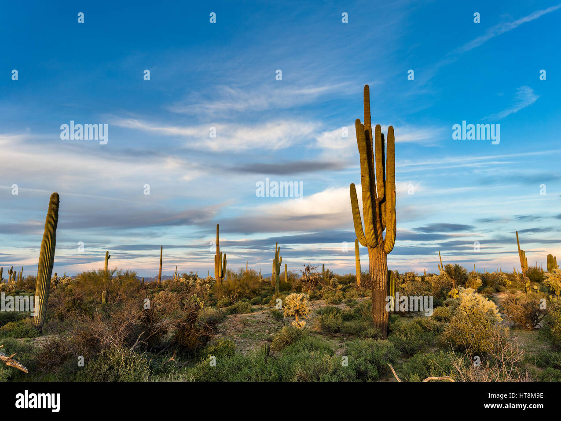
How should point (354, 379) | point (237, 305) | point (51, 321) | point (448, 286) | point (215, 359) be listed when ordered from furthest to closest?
point (448, 286)
point (237, 305)
point (51, 321)
point (215, 359)
point (354, 379)

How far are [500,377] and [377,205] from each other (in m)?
6.96

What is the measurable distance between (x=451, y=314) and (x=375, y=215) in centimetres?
572

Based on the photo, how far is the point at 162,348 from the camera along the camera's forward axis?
33.5ft

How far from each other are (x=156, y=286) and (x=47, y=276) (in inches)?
679

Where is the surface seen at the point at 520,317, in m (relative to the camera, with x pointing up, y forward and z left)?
(-4.21, 12.83, -9.44)

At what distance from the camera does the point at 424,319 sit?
13.8 meters

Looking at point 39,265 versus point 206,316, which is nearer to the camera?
point 206,316

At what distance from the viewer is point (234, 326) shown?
1401 cm

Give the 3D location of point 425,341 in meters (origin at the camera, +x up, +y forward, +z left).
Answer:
(-4.35, 10.76, -4.80)

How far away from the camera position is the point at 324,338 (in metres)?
12.3

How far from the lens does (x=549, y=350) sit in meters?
9.92

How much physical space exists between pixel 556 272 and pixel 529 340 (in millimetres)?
5711

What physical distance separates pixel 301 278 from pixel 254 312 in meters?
10.4

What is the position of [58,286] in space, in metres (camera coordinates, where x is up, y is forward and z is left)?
(-6.07, 25.88, 17.70)

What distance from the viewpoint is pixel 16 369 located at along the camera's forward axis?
8.48 m

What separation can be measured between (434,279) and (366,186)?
1474 cm

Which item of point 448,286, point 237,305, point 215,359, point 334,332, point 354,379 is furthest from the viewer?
point 448,286

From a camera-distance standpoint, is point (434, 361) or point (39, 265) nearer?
point (434, 361)

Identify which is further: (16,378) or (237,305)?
(237,305)

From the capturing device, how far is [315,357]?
27.4 feet

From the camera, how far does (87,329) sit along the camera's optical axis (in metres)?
8.78

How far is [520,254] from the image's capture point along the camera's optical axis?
33.4m
